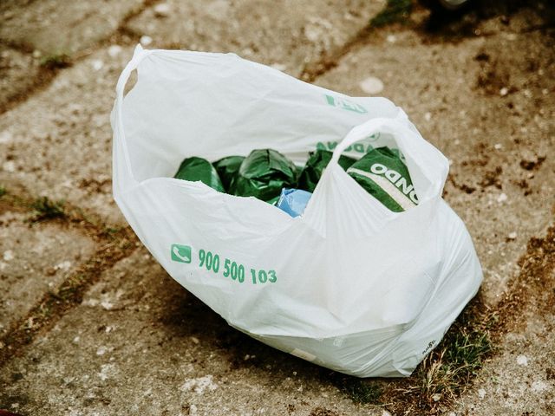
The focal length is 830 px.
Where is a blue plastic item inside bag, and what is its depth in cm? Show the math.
Position in the image: (293, 201)
Edge pixels: (276, 204), (310, 198)
Size in the image = sqrt((310 - 276)^2 + (204 - 198)^2) = 35 px
Physical size ≈ 3.7 cm
Distance = focal length * physical size / size in the image = 830 * 3.7 / 35 = 87.7 cm
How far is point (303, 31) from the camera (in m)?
1.309
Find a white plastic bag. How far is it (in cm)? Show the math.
Position in the image: (273, 254)
Edge pixels: (117, 85), (445, 329)
Size in the image = sqrt((445 - 117)^2 + (329 - 85)^2) = 409 px
Physical size ≈ 42.3 cm
Distance = focal length * physical size / size in the image = 830 * 42.3 / 409 = 85.8 cm
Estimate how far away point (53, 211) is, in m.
1.106
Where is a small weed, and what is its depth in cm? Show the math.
Position in the image: (453, 362)
Edge pixels: (419, 405), (491, 316)
Size in the image = sqrt((491 - 419)^2 + (405 - 316)^2) = 114 px
Physical size ≈ 12.4 cm
Distance = focal length * physical size / size in the image = 830 * 12.4 / 114 = 90.3 cm
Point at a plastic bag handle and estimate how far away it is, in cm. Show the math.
Position in the image: (119, 108)
Edge pixels: (120, 179), (138, 44)
Size in the image = sqrt((138 - 120)^2 + (179 - 44)^2) = 136 px
Physical size ≈ 14.6 cm
Distance = focal length * physical size / size in the image = 830 * 14.6 / 136 = 89.1 cm
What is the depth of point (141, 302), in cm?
99.8
